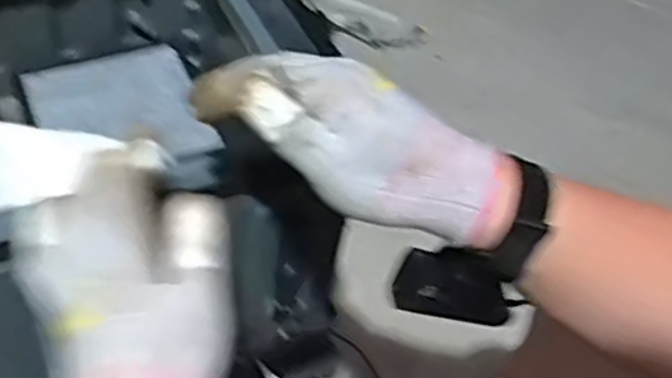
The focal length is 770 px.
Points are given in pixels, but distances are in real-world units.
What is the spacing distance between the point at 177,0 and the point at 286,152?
48.5 cm

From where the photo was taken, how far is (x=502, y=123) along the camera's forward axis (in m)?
1.62

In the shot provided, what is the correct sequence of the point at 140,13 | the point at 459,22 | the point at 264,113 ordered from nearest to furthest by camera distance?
the point at 264,113
the point at 140,13
the point at 459,22

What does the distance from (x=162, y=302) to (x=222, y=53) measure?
20.75 inches

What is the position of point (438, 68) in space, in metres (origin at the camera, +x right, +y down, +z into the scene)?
(0.205, -0.246, 1.579)

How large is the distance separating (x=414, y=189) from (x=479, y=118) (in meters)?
1.29

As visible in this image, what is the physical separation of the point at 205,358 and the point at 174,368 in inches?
0.62

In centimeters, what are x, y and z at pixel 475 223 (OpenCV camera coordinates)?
(7.0, 1.7, 40.3)

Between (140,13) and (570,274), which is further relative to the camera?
(140,13)

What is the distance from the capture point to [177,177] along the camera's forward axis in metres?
0.51

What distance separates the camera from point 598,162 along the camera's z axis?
5.338 ft

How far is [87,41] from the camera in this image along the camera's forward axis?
83.4cm

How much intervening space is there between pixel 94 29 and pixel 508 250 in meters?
0.59

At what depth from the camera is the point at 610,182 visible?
5.449ft

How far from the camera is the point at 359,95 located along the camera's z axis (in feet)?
1.28

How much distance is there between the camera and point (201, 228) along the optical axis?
39.5cm

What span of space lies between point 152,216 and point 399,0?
1320 mm

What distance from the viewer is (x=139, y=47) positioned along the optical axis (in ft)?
2.78

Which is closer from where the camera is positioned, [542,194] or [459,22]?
[542,194]

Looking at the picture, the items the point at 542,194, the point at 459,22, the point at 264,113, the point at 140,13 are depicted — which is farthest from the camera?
the point at 459,22

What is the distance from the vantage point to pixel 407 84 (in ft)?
5.30

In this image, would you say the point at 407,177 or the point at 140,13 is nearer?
the point at 407,177

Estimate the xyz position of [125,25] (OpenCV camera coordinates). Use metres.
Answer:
(-0.238, -0.184, 0.847)
